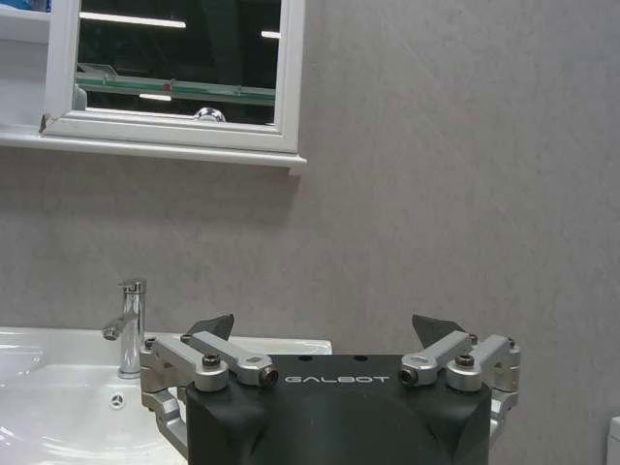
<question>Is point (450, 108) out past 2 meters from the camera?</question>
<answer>No</answer>
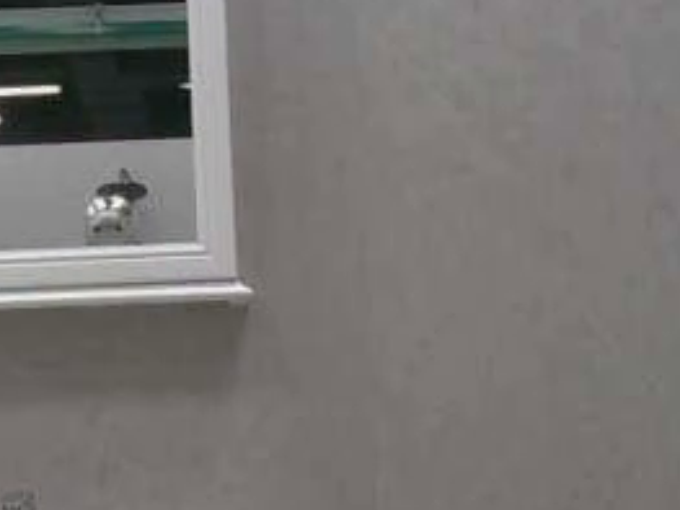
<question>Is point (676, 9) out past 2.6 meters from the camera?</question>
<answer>No</answer>
